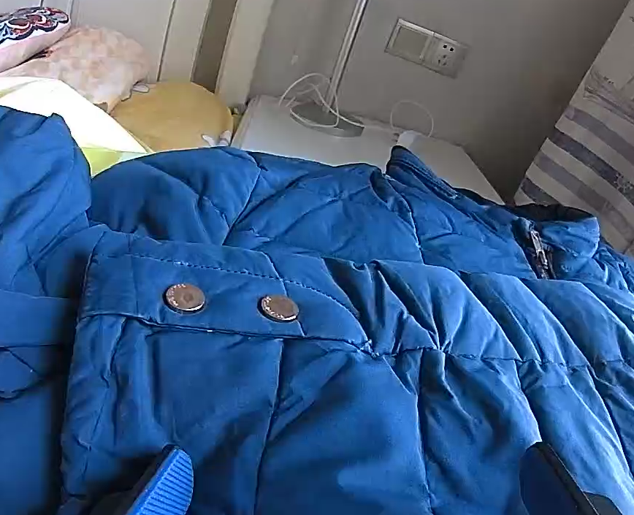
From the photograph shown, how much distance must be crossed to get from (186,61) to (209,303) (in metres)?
0.917

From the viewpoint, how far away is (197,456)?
0.109 metres

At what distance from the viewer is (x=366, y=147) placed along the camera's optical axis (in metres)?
0.854

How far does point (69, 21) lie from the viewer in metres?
0.707

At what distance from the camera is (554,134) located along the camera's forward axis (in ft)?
2.659

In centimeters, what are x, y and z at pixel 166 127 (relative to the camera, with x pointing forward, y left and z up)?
(72.9, 25.8, 22.9)

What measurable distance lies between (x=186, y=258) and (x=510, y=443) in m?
0.129

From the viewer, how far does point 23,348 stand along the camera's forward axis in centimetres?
11.3

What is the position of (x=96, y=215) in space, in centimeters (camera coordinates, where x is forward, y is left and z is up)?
(20.5, 10.8, 2.4)

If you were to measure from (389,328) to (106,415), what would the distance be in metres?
0.101

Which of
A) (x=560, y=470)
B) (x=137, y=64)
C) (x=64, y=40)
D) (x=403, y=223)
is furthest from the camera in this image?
(x=137, y=64)

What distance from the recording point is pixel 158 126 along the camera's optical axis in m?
0.727

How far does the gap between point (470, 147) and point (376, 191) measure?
0.868 m

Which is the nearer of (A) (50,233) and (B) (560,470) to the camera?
(B) (560,470)

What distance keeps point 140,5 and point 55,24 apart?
209mm

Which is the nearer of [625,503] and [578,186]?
[625,503]

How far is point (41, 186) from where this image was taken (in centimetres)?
17.8

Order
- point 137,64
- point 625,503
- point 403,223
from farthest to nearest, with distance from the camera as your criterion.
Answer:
point 137,64, point 403,223, point 625,503

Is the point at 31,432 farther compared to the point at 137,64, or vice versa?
the point at 137,64

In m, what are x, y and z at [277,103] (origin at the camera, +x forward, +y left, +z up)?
(0.940, 0.089, 0.334)

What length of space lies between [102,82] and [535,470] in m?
0.832

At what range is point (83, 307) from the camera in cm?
12.5

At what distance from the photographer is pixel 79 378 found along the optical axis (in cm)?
10.8
